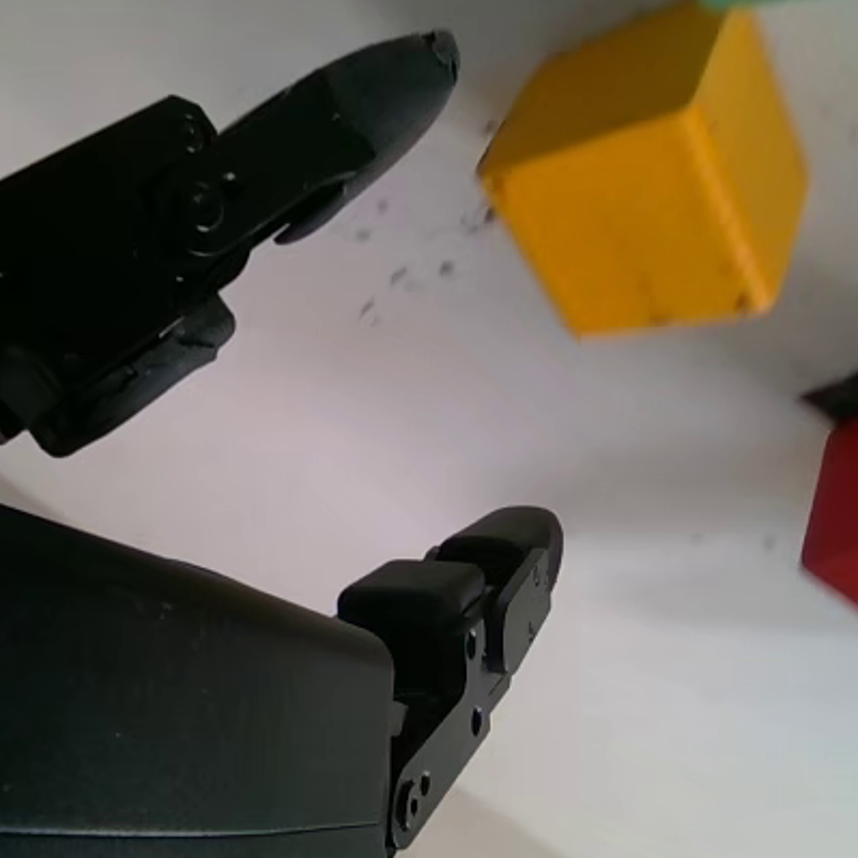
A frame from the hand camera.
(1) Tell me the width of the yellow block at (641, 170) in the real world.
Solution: roughly 6.4 cm
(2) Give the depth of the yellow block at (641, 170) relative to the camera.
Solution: Looks like 15.7 cm.
